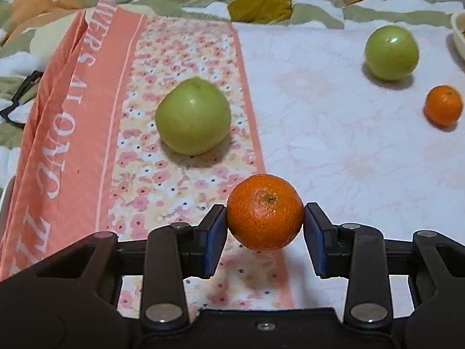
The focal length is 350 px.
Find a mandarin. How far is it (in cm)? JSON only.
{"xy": [265, 211], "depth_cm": 13.9}
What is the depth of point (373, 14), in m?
0.86
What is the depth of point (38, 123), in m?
0.22
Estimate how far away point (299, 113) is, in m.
0.29
